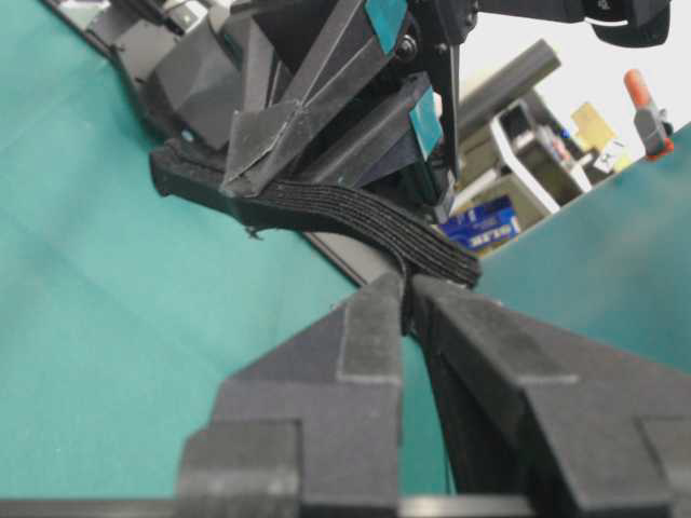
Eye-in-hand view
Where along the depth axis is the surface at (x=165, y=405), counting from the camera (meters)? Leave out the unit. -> 0.441
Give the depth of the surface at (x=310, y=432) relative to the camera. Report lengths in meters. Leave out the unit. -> 0.077
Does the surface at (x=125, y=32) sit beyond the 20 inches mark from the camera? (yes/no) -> yes
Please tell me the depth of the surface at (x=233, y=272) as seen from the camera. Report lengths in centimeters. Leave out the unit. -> 58.6
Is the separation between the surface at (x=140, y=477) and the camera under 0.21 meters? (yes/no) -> no
